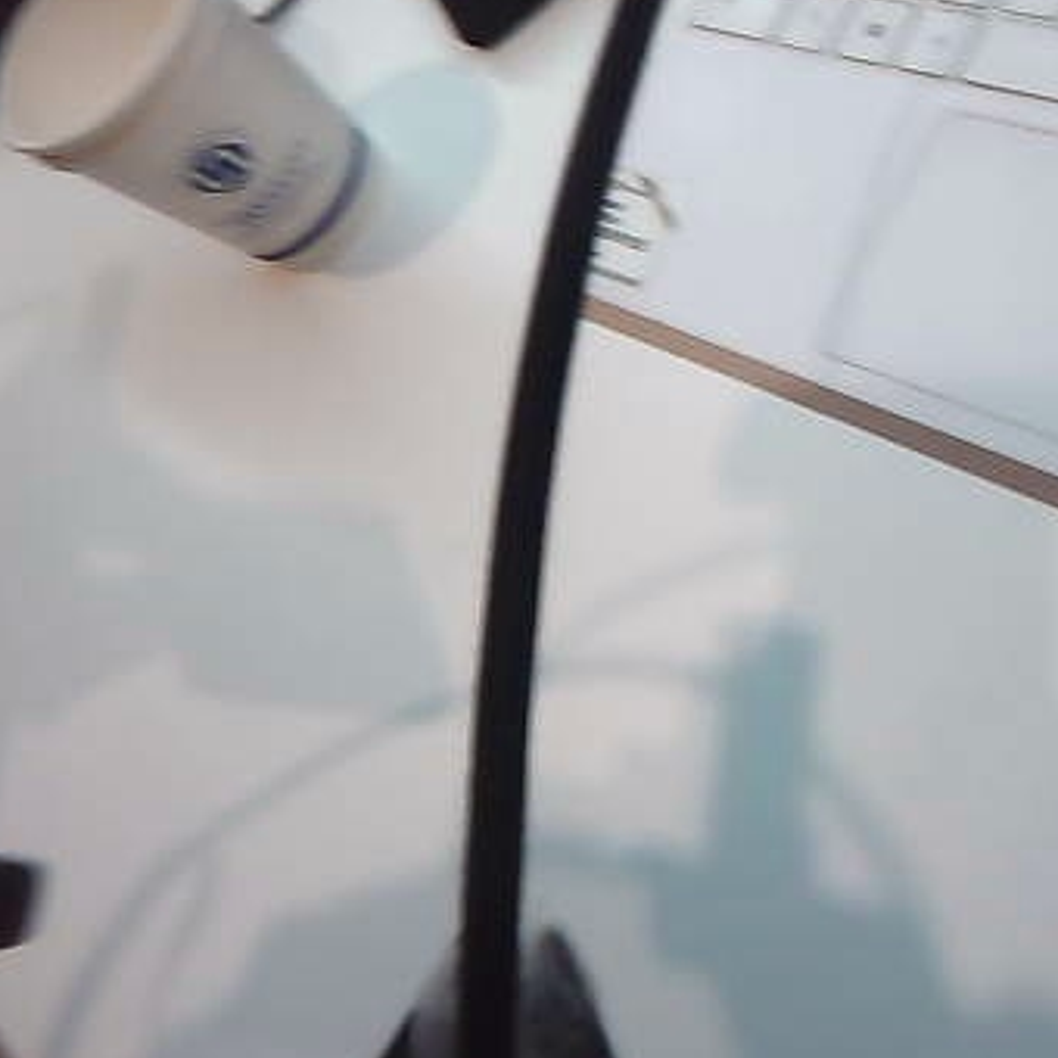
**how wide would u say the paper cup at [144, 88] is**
2.4 in.

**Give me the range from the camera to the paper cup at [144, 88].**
14.6 in.

